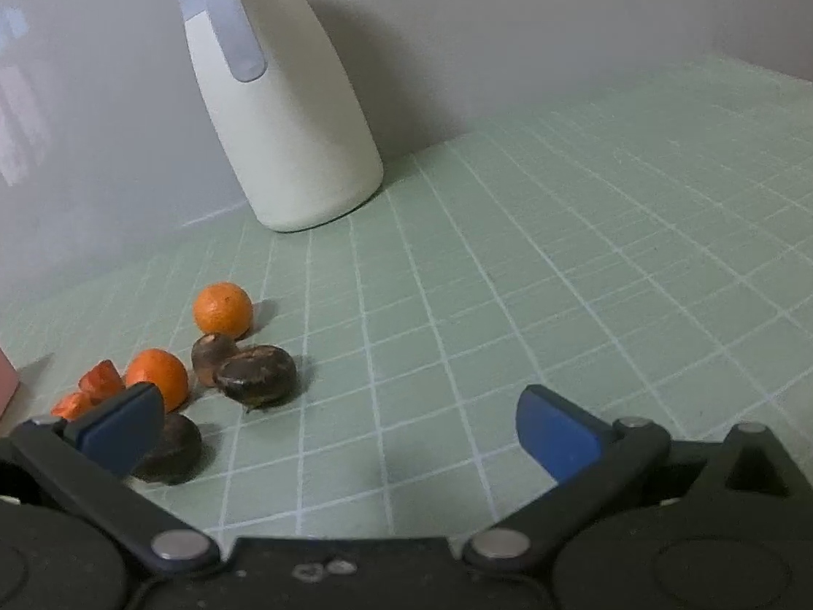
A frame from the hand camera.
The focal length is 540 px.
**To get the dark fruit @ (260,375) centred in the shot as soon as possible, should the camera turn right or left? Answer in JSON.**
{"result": "left"}

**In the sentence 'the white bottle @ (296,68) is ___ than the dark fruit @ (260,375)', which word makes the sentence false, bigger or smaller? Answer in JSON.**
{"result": "smaller"}

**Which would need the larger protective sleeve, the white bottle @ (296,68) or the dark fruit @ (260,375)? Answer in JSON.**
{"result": "the white bottle"}

